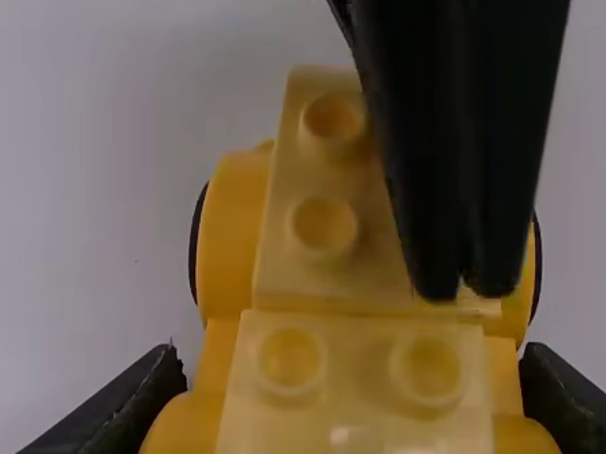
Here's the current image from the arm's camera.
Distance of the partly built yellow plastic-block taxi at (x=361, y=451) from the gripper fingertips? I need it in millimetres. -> 33
